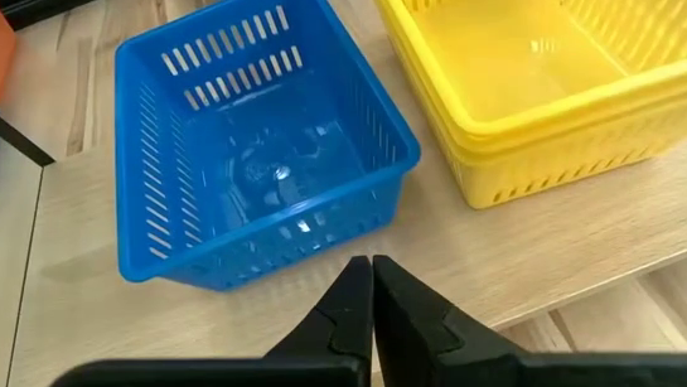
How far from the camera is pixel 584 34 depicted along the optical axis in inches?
9.04

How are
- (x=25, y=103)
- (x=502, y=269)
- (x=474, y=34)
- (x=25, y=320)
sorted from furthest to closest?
(x=25, y=103), (x=474, y=34), (x=25, y=320), (x=502, y=269)

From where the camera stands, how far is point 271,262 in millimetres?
181

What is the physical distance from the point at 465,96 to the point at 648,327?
0.459 feet

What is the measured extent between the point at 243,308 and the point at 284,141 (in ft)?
0.321

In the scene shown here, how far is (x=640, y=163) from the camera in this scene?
0.187 meters

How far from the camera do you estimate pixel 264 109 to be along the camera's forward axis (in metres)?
0.255

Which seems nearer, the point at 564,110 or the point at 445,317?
the point at 445,317

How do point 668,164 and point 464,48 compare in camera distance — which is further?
point 464,48

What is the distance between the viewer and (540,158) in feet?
0.492

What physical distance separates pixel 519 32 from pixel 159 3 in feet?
1.287

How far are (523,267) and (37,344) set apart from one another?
0.761ft

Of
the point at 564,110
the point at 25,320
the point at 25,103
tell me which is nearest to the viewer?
the point at 564,110

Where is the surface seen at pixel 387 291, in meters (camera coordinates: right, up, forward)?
(0.009, -0.020, 0.083)

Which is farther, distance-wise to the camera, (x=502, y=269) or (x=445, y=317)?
(x=502, y=269)

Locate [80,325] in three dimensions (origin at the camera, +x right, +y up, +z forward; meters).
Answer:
(-0.130, -0.065, 0.196)

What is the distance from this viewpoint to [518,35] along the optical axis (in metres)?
0.242

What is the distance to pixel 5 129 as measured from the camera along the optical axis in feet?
0.798

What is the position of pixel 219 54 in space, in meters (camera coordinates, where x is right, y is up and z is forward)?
(-0.073, 0.082, 0.242)

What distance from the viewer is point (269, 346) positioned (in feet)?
0.571

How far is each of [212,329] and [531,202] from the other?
156 mm

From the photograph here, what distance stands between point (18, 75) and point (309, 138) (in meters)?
0.398

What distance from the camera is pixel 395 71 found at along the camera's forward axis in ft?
0.819
